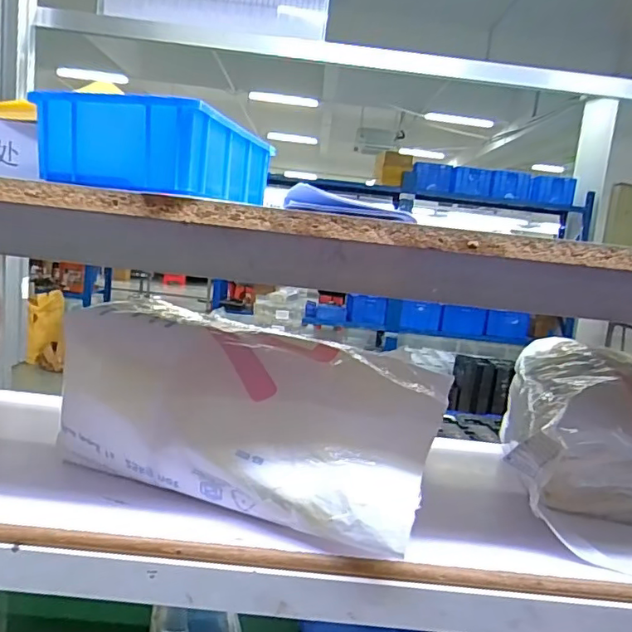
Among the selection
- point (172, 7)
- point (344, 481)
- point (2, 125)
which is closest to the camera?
point (344, 481)

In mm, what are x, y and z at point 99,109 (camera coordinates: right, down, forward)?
(-153, -145, 375)

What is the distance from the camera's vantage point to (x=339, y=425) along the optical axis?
0.449 m

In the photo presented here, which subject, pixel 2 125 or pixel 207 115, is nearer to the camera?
pixel 207 115

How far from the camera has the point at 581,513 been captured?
1.736 ft

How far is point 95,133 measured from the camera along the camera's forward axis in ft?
1.242

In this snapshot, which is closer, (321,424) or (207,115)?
(207,115)

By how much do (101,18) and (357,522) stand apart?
0.718 m

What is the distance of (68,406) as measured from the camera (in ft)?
1.684

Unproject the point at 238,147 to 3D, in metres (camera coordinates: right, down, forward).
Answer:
(-0.065, -0.142, 0.447)

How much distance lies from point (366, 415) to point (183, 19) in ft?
1.934

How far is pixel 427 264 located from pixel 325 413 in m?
0.160

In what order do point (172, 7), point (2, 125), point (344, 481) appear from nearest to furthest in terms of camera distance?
point (344, 481) < point (2, 125) < point (172, 7)

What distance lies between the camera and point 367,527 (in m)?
0.404

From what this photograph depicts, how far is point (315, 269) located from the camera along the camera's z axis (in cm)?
39.0

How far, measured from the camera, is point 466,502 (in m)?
0.665

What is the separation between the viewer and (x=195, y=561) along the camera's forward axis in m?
0.422

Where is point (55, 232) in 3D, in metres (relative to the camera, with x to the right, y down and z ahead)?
(-0.185, -0.059, 0.379)

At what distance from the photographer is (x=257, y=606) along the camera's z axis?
1.402ft

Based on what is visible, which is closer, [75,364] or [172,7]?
[75,364]

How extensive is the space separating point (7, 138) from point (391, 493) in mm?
444

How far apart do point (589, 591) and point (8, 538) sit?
46.2 centimetres

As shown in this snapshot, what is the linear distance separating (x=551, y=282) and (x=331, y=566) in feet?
0.906
